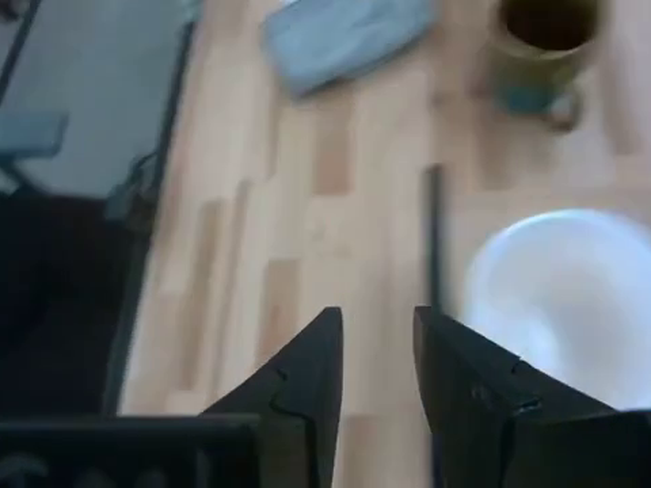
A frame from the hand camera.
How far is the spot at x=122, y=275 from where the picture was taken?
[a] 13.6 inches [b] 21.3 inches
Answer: b
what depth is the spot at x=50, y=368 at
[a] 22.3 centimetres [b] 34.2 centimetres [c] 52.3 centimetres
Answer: c
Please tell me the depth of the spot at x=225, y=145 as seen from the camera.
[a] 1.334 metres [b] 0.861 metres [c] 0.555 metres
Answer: c
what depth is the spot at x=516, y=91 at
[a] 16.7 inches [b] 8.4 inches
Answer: a
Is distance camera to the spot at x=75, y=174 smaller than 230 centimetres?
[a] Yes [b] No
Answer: a
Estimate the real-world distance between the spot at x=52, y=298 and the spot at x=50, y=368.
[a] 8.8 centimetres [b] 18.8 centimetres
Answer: a
